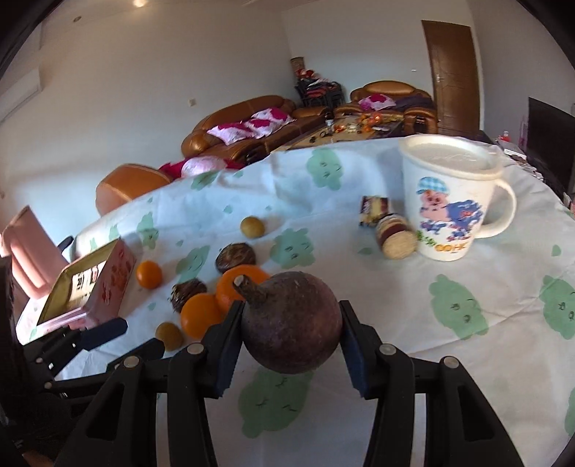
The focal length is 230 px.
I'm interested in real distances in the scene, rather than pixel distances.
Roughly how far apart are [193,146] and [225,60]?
1.62m

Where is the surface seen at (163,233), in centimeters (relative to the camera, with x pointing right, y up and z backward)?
(-19.6, 0.3, -31.6)

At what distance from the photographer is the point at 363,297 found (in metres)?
0.17

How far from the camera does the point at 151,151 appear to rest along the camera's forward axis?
2.14 meters

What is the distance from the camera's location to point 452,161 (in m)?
0.14

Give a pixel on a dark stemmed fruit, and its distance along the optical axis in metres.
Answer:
(291,325), 0.085 metres

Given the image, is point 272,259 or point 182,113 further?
point 182,113

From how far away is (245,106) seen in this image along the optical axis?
2769 millimetres

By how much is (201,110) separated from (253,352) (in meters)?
3.16

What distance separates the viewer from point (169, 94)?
2091 mm

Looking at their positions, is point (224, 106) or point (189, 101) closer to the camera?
point (189, 101)

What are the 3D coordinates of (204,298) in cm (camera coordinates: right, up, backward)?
(-6.9, -5.3, -17.1)

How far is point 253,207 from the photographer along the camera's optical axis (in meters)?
0.29

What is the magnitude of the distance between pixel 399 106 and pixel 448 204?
341.7 cm

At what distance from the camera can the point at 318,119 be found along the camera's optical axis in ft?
9.78

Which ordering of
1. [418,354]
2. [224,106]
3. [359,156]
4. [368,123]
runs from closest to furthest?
[418,354], [359,156], [368,123], [224,106]

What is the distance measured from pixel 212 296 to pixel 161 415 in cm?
11.8

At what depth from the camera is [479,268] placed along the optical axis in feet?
0.50
